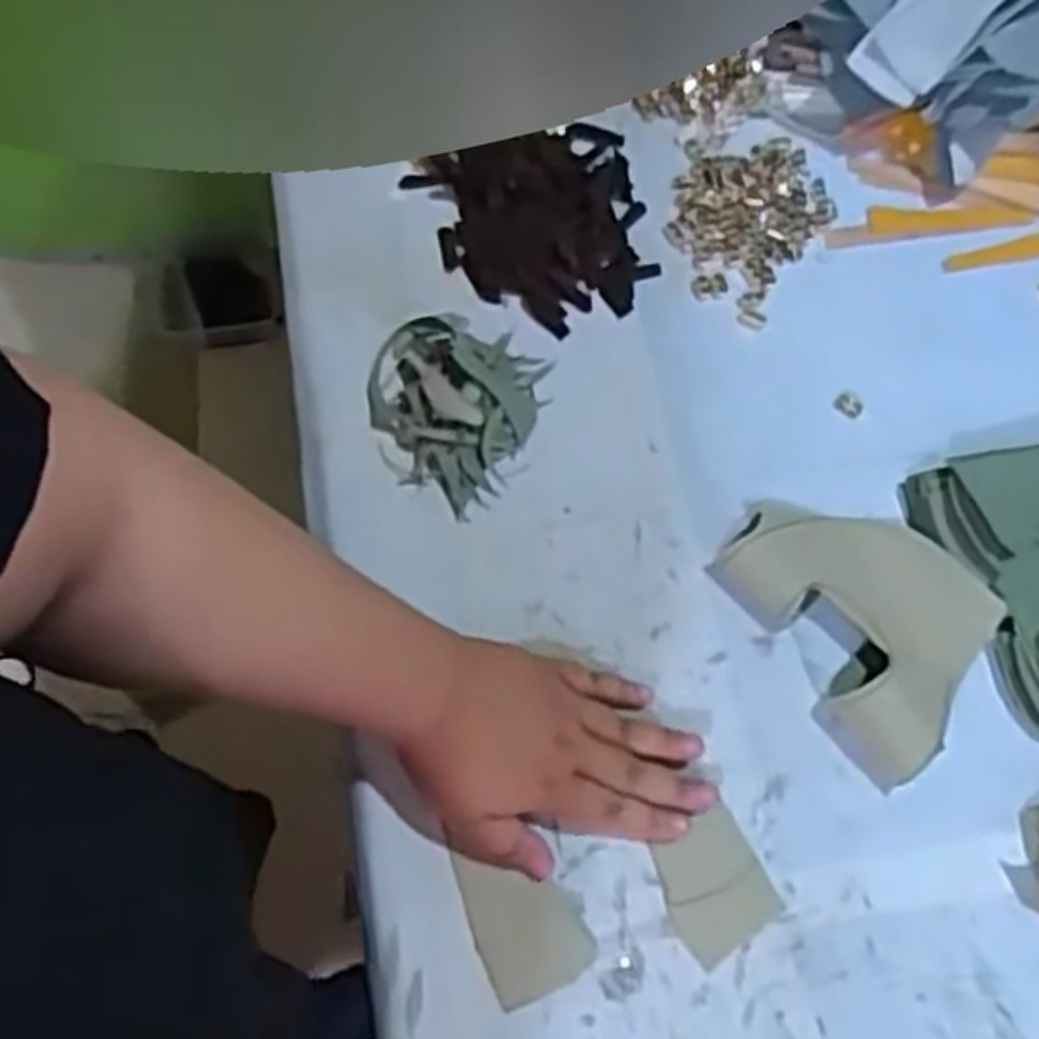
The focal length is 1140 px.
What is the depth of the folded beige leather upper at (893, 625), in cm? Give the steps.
Endpoints: (733, 536), (942, 745)
Physical span ≈ 16.9 cm
Span in pixels = √((942 - 733)² + (745 - 536)²) = 296 px
Distance from the camera = focal length × physical span / span in pixels = 1140 × 16.9 / 296 = 65.1 cm
